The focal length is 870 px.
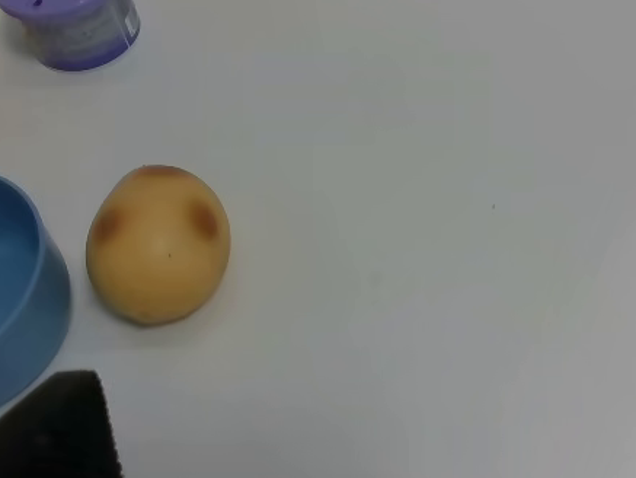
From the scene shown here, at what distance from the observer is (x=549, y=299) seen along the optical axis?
415mm

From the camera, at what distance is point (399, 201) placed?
1.504 feet

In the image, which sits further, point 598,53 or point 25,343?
point 598,53

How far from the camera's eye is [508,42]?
51.8 cm

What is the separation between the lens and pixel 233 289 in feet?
1.439

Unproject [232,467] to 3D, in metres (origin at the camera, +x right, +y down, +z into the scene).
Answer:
(-0.037, 0.099, 0.386)

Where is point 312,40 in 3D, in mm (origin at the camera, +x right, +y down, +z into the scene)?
(-4, -122, 538)

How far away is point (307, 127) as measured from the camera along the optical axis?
496 mm

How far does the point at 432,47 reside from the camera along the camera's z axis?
522mm

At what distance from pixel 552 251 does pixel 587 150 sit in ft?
0.227

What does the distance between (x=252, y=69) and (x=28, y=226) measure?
0.166 meters

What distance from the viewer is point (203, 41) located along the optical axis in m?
0.548

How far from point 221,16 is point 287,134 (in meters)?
0.113

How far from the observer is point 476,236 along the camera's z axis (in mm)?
440

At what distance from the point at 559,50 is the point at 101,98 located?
0.272m

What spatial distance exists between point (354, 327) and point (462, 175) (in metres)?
0.106

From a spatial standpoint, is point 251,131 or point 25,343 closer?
point 25,343

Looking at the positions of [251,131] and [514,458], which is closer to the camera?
[514,458]

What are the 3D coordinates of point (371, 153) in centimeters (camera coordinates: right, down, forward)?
(3.0, -4.7, 48.0)

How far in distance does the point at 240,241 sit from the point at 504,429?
0.537 feet

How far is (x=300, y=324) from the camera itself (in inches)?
16.65
